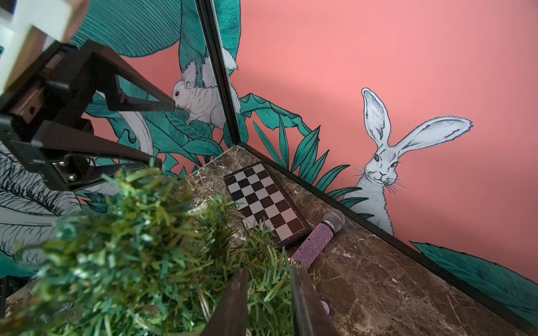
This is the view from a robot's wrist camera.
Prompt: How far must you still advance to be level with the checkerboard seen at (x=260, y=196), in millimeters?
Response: 384mm

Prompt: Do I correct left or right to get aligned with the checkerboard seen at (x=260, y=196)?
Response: left

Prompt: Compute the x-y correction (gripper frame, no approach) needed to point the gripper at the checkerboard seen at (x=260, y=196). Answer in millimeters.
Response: left: 20mm / down: 206mm

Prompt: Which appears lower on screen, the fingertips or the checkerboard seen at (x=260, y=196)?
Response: the fingertips

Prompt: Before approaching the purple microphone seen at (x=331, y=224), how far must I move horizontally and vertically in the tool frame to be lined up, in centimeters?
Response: right: 15.0cm / down: 21.2cm

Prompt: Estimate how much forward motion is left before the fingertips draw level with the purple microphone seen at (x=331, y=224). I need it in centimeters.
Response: 28.4cm

